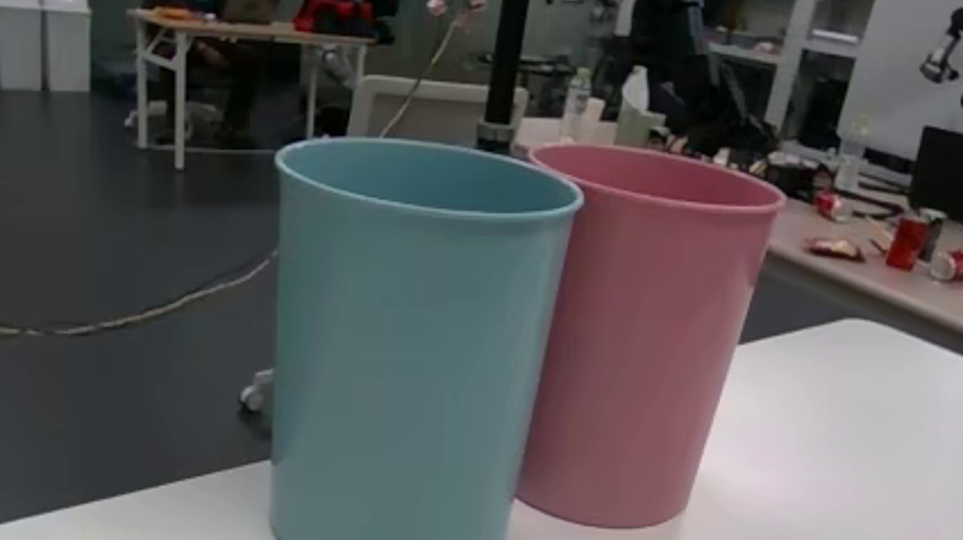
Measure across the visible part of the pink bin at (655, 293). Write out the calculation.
Physical span ≈ 26.5 cm
Edge pixels: (628, 526), (659, 153)
Apparent span = √((659 - 628)² + (526 - 153)²) = 374 px
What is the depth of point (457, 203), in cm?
55.3
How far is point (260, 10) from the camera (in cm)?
485.9
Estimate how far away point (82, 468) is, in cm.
217.3
